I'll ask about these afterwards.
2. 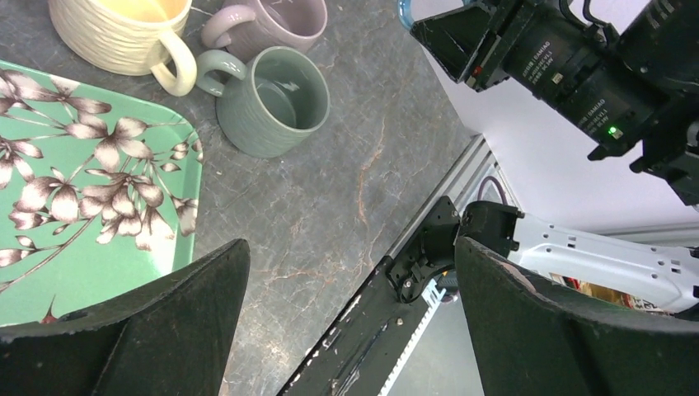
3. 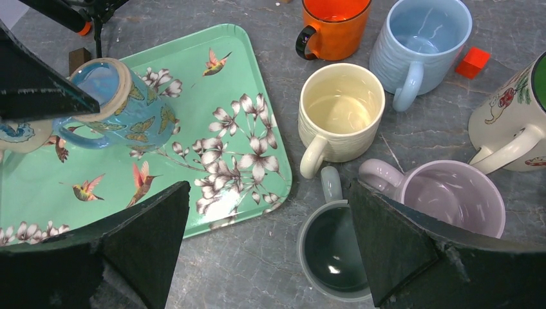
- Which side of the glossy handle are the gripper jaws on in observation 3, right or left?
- left
